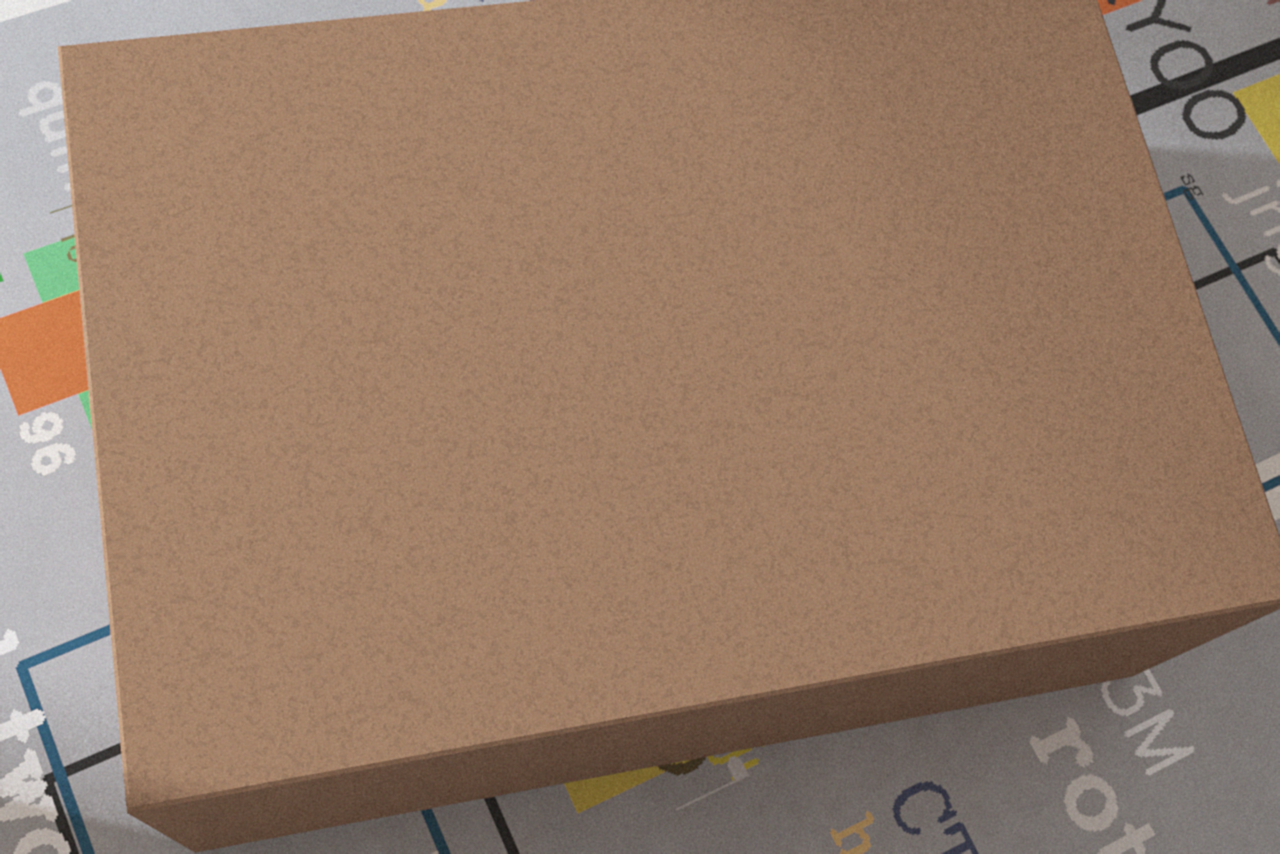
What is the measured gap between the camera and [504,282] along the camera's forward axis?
1.052 ft

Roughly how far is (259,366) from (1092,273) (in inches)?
6.99

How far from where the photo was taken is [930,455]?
0.319 metres

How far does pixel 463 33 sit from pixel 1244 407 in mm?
237

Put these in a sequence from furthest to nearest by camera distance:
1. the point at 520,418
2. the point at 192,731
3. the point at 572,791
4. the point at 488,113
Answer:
the point at 572,791
the point at 488,113
the point at 520,418
the point at 192,731

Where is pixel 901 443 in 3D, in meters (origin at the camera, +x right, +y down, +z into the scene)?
(0.054, 0.003, 0.319)

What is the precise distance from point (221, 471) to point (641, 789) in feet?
0.441

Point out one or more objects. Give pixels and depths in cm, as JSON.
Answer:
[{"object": "box", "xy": [629, 392], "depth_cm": 31.6}]

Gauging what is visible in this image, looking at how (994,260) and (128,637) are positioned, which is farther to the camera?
(994,260)

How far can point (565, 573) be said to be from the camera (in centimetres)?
30.1

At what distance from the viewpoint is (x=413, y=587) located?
0.297 meters

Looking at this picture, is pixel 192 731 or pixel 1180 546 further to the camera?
pixel 1180 546

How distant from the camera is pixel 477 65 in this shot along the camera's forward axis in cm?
33.8

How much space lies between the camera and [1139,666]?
0.378 m

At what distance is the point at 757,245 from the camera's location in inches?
13.02

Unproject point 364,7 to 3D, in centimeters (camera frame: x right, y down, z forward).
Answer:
(-7.7, -11.8, 43.8)

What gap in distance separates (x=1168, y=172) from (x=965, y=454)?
0.176m

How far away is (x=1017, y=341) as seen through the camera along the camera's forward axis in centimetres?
33.1
